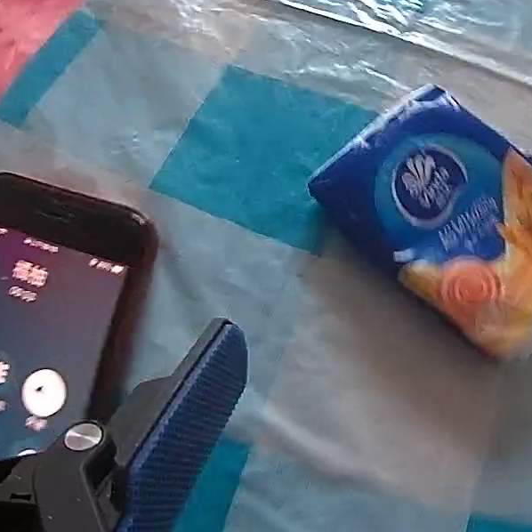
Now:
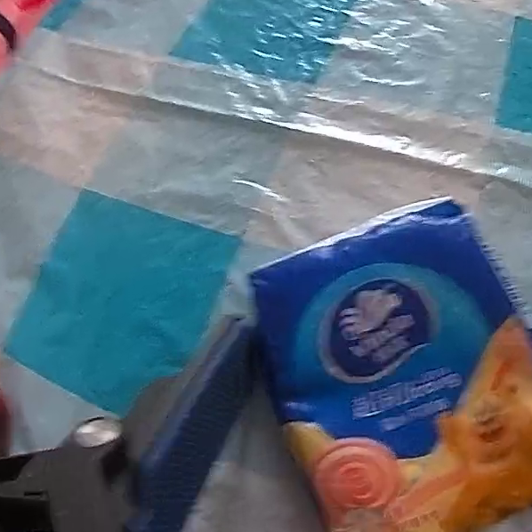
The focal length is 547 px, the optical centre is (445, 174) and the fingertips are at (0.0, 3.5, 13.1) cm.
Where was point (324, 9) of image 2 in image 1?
out of view
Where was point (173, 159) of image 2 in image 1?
[313, 51]
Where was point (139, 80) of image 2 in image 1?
out of view
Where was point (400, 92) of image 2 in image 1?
[487, 29]
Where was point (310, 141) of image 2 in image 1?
[424, 52]
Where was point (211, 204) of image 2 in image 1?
[350, 86]
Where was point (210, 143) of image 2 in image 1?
[344, 43]
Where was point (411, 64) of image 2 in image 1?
[492, 11]
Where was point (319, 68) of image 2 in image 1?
[425, 3]
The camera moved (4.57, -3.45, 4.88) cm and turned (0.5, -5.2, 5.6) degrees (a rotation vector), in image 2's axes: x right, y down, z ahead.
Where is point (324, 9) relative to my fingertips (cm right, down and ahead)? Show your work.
Same point in image 1: out of view, so can't triangulate
Estimated depth ≈ 19.0 cm
Right of the camera ≈ -4.4 cm
Down from the camera ≈ -6.0 cm
From the fingertips = (right, down, depth) − fingertips = (-4.4, -6.0, 19.0) − (0.0, 3.5, 13.1) = (-4.4, -9.5, 5.9) cm
Between the fingers? no
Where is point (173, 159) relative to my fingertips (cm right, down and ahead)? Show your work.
Same point in image 1: (313, 51)
Lens distortion: too large to triangulate
Estimated depth ≈ 14.7 cm
Right of the camera ≈ -8.0 cm
Down from the camera ≈ -0.4 cm
From the fingertips = (right, down, depth) − fingertips = (-8.0, -0.4, 14.7) − (0.0, 3.5, 13.1) = (-8.0, -3.9, 1.6) cm
Between the fingers? no
